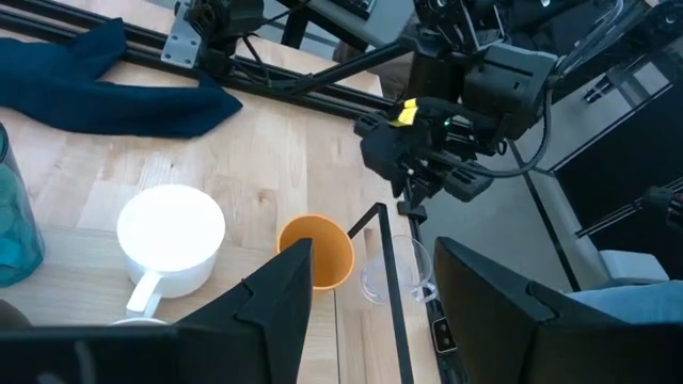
Q: How far are the gripper fingertips from the white handled mug at (172, 220), in millimeters? Answer in JSON.
A: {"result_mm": 256}
Q: How far are the gripper fingertips from the handle at (143, 303), in millimeters? Answer in JSON.
A: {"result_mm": 242}
Q: How far are the gripper fingertips from the small orange cup at (314, 227), in millimeters? Answer in JSON.
A: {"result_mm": 261}
Q: How far are the gripper fingertips from the teal tumbler at (22, 249), in millimeters? Answer in JSON.
A: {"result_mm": 322}
